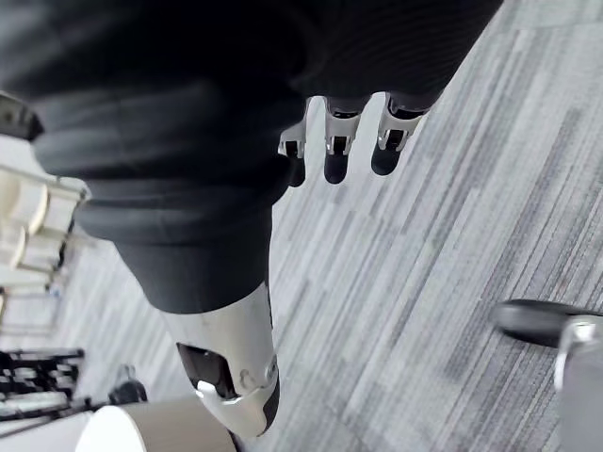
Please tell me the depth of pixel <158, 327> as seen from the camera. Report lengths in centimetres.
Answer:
136.5
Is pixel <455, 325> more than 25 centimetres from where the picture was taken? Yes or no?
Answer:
yes
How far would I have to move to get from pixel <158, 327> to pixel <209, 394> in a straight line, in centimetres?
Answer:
148.3
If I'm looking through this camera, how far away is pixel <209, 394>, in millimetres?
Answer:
79
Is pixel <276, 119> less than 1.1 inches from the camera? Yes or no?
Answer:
no
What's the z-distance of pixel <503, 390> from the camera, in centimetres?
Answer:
49.0
